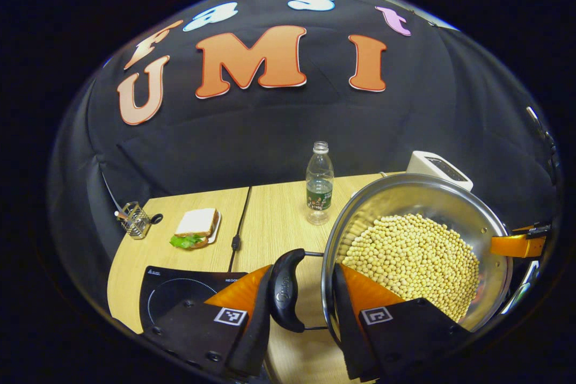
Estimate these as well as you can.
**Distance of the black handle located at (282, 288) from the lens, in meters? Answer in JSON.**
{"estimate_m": 0.104}

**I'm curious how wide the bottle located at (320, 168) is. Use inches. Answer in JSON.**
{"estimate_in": 2.2}

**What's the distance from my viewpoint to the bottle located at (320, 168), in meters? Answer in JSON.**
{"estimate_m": 0.344}

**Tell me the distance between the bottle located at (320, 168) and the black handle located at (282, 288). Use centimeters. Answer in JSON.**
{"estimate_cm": 27.9}

